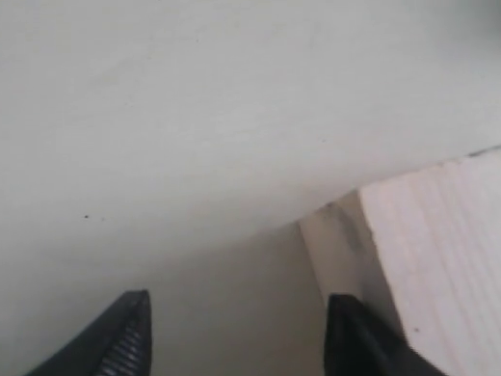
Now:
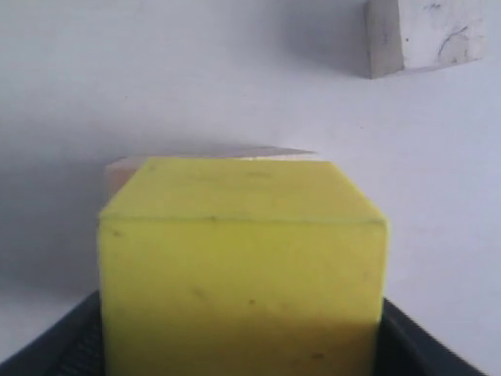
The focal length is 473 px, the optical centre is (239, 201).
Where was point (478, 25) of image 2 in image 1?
out of view
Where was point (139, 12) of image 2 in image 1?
[305, 24]
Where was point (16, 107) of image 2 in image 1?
[185, 178]
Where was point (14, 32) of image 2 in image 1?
[165, 88]
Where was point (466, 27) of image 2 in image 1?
out of view
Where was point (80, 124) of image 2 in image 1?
[268, 179]
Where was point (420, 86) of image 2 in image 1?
out of view
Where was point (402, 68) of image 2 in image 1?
out of view
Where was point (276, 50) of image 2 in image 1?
[486, 22]
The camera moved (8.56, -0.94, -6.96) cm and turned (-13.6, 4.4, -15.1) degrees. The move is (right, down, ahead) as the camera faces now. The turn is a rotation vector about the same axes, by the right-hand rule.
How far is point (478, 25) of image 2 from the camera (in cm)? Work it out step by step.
In image 1: out of view, so can't triangulate
Depth ≈ 22.5 cm
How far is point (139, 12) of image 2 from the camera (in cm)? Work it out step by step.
In image 1: (305, 24)
Lens distortion: small
Corrected for the turn = (305, 24) rotated by (13.6, -4.4, 15.1) degrees = (339, -92)
Disparity in x = 339 - 139 = 200 px
Pixels from centre = 339 - 239 = 100 px
Depth = (focal length × move right - pixels from centre × move ahead) / disparity = (473 × 8.56 - 100 × (-6.96)) / 200 = (4048.88 - (-696)) / 200 = 4744.88 / 200 = 23.7 cm
